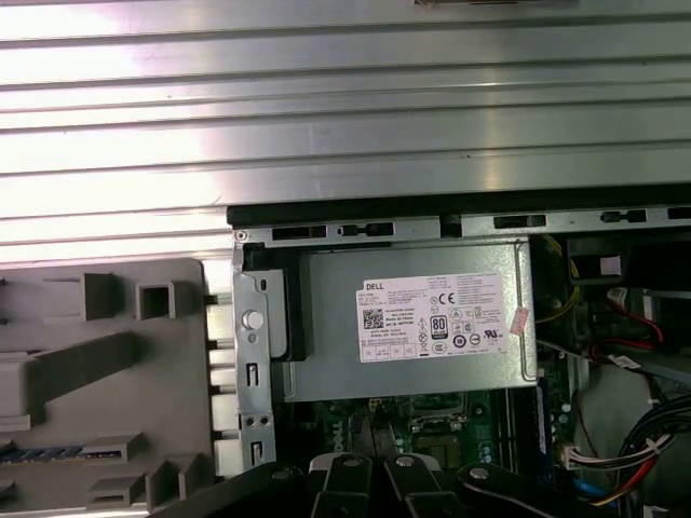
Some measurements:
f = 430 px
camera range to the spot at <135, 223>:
38.1 cm
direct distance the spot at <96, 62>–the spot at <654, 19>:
51.4 cm
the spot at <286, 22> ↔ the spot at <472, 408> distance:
38.1 cm
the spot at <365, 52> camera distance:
38.8 cm
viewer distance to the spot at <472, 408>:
36.3 cm
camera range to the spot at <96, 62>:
38.4 cm
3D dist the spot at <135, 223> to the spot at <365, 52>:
25.9 cm
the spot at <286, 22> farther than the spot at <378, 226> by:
17.2 cm
